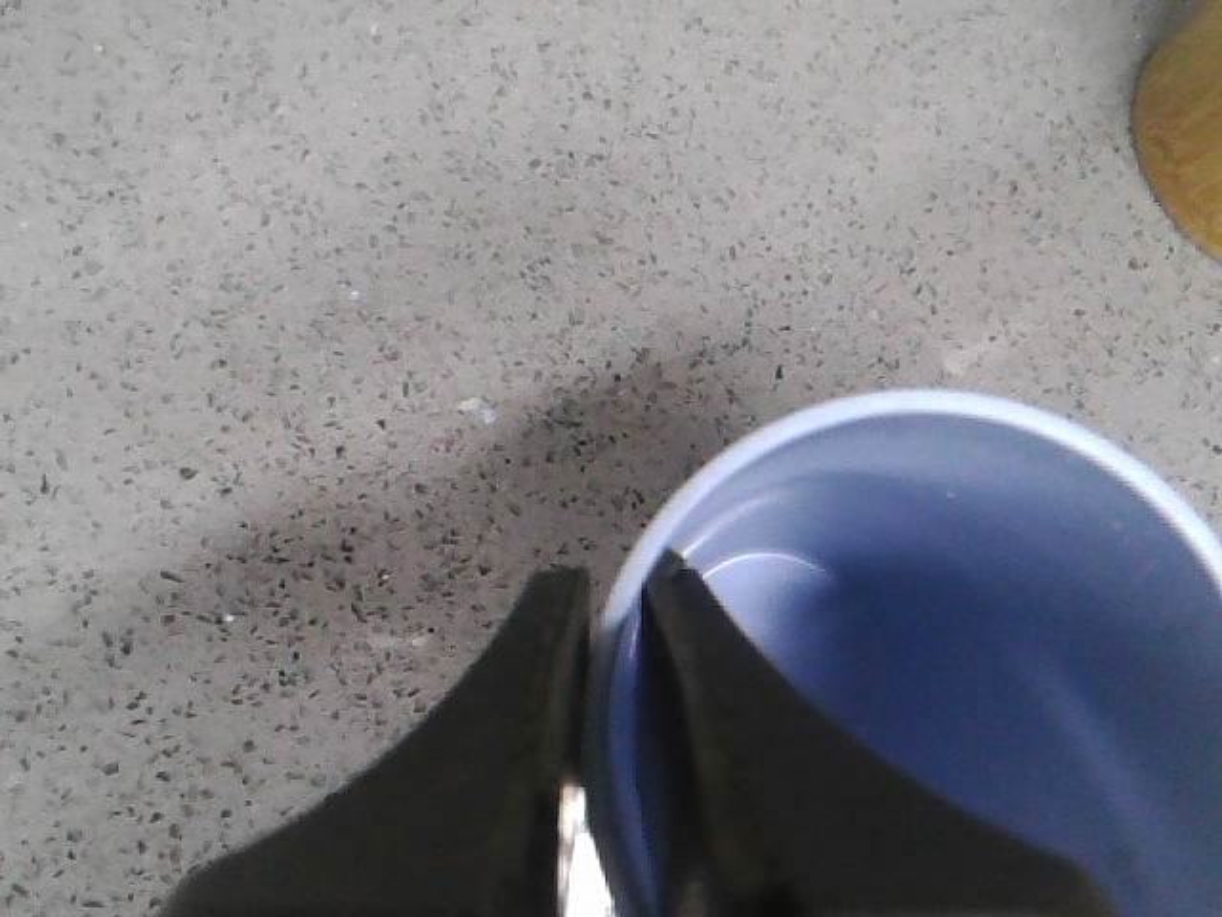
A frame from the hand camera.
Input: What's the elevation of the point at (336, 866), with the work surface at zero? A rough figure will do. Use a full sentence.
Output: Relative to the work surface, the height of the point at (336, 866) is 14 cm.
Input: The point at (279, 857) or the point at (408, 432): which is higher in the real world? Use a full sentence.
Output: Of the point at (279, 857) and the point at (408, 432), the point at (279, 857) is higher.
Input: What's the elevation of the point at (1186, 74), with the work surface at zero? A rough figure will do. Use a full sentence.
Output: The point at (1186, 74) is 2 cm above the work surface.
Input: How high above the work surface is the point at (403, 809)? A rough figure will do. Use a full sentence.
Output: Measured up from the work surface, the point at (403, 809) is at 14 cm.
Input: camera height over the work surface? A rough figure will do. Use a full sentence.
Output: The camera is 21 cm above the work surface.
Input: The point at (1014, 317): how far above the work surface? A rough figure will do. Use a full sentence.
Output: Measured up from the work surface, the point at (1014, 317) is at 0 cm.
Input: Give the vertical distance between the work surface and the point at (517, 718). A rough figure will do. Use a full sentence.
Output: Measured up from the work surface, the point at (517, 718) is at 12 cm.
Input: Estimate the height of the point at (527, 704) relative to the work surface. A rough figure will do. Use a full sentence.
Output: Measured up from the work surface, the point at (527, 704) is at 12 cm.
